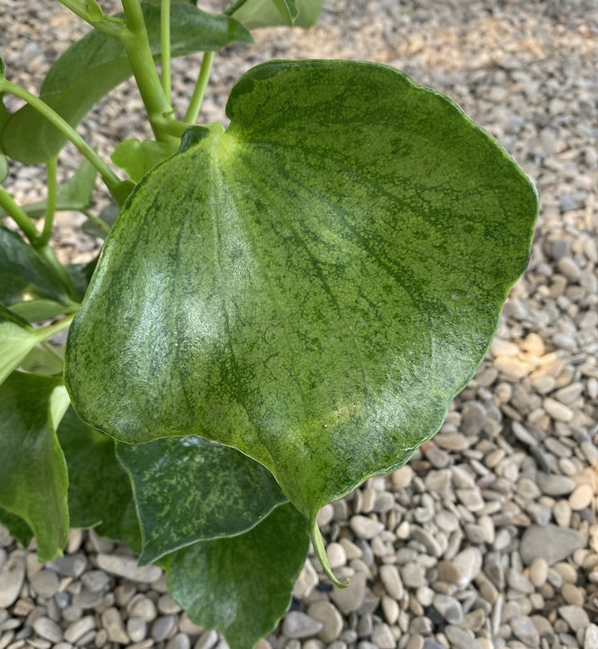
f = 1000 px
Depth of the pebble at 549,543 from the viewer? 42.9 centimeters
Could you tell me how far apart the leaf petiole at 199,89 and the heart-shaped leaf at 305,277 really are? 11.0 centimeters
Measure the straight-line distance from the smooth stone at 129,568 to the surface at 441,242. 22.1 centimeters
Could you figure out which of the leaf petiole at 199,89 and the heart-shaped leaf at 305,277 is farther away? The leaf petiole
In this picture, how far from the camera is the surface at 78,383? 25.5 centimeters
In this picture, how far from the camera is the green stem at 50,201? 35.9 centimeters
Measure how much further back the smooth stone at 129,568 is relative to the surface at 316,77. 15.9 centimeters
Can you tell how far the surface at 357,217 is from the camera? 25.7 centimeters
